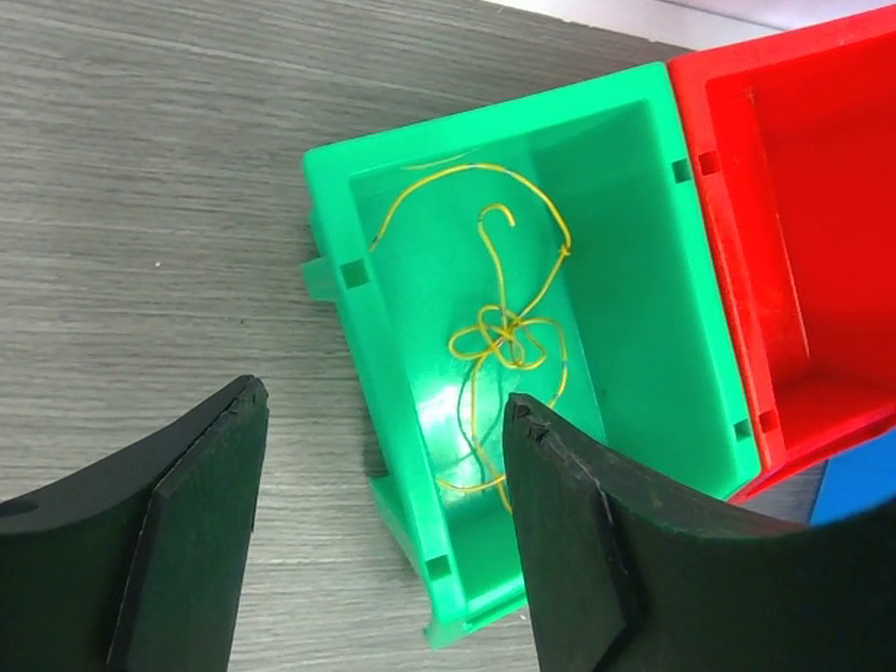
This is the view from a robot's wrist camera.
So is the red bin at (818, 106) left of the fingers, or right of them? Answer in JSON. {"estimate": "right"}
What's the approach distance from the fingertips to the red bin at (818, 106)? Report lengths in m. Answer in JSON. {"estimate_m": 0.159}
